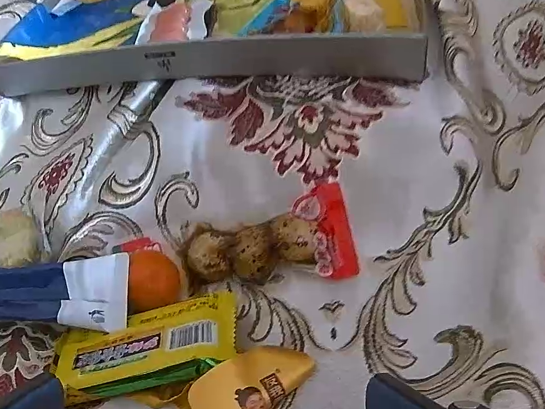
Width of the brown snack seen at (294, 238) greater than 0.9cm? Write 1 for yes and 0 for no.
1

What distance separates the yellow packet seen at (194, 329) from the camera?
23.1cm

